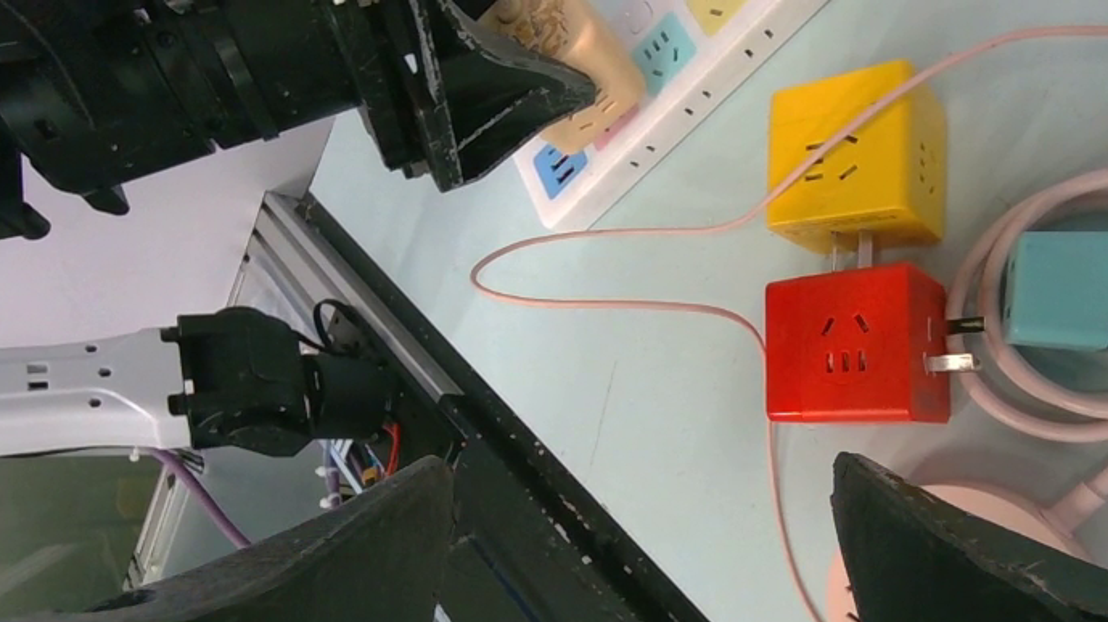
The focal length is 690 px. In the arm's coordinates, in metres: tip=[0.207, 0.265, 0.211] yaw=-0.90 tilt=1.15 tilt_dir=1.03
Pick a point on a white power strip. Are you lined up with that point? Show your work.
White power strip: at (701, 40)
Going straight down, the gripper lands at: (917, 476)
Gap right in the image: about -0.083 m
Gap up in the image: about 0.219 m
Image right, in the arm's axes = (cos(yaw), sin(yaw)) = (cos(-0.90), sin(-0.90)) = (0.622, -0.783)
Image up, in the arm's axes = (-sin(yaw), cos(yaw)) = (0.783, 0.622)
Move = gap right * image right + gap up * image up = -0.083 * (0.622, -0.783) + 0.219 * (0.783, 0.622) = (0.120, 0.201) m
New position = tip + move = (0.207, 0.265) + (0.120, 0.201) = (0.327, 0.466) m
Length of the move = sqrt(0.120^2 + 0.201^2) = 0.234 m
Lined up (within 0.02 m)? 0.234 >= 0.02, so no
